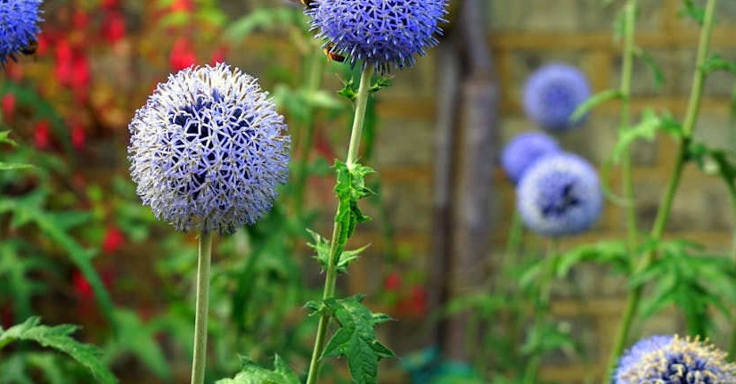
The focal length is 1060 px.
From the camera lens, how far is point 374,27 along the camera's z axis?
1.41 m

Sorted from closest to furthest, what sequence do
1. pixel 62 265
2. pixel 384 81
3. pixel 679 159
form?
pixel 384 81 < pixel 679 159 < pixel 62 265

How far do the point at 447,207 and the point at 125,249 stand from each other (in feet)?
3.56

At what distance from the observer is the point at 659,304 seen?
2207mm

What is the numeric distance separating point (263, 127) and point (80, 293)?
207 cm

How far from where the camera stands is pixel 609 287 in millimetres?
3648

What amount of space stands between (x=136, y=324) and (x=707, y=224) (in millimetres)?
1939

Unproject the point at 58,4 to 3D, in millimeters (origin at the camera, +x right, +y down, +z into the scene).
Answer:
(-1016, -617, 3482)

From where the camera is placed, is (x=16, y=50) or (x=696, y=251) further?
(x=696, y=251)

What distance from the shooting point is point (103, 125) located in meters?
3.36

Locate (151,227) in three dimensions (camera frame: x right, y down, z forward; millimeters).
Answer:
(-722, 119, 3525)

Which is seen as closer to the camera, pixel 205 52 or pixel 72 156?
pixel 72 156

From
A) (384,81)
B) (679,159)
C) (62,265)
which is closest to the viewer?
(384,81)

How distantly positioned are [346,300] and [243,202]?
0.20 m

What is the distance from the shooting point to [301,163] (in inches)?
110

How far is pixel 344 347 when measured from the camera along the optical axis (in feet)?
4.53

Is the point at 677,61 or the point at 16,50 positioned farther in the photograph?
the point at 677,61

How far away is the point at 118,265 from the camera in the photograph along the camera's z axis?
140 inches

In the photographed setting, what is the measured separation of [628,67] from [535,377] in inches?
34.4

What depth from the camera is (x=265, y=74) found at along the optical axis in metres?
3.57

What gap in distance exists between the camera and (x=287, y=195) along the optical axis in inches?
115

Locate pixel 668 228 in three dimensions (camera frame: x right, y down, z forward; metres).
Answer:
(1.03, 0.12, 3.66)

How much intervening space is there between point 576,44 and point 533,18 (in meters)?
0.17
